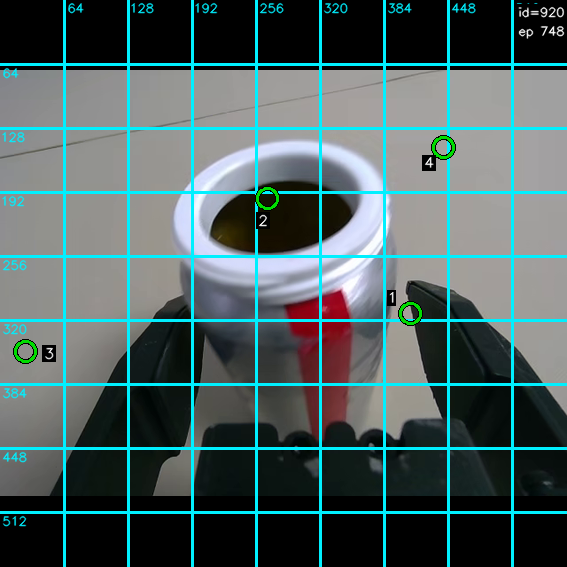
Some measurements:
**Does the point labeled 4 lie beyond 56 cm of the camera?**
no

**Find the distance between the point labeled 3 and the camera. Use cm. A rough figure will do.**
20 cm

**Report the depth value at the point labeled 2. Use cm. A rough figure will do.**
10 cm

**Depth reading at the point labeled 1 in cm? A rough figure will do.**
19 cm

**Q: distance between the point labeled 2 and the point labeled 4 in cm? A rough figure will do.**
26 cm

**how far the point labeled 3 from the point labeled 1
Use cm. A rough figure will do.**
22 cm

